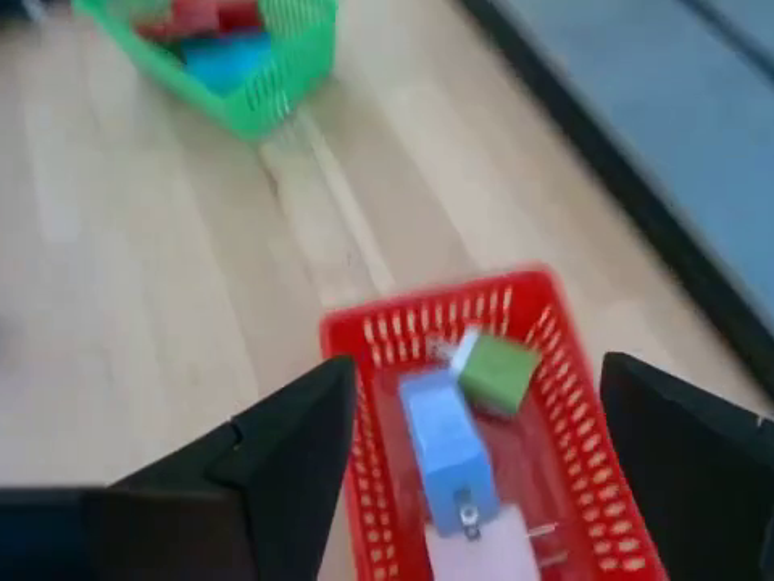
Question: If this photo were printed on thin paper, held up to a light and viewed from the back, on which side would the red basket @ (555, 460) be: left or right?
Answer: Left.

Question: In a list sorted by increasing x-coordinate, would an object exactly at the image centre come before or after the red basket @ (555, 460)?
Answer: Before.

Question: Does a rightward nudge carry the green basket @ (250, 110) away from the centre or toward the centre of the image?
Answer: Toward the centre.

